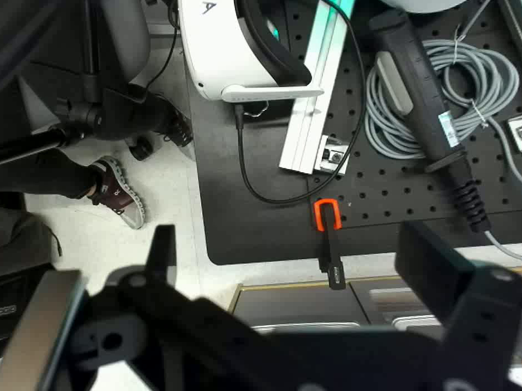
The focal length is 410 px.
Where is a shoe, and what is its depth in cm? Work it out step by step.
Location: (114, 195)
Edge pixels: (94, 162), (131, 227)
Size in pixels = √((131 − 94)² + (227 − 162)²) = 75 px
Actual size ≈ 23.1 cm
Distance from the camera = focal length × actual size / size in pixels = 410 × 23.1 / 75 = 126.3 cm
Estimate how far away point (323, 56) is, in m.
0.51
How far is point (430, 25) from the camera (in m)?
0.51
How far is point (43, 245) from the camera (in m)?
1.39
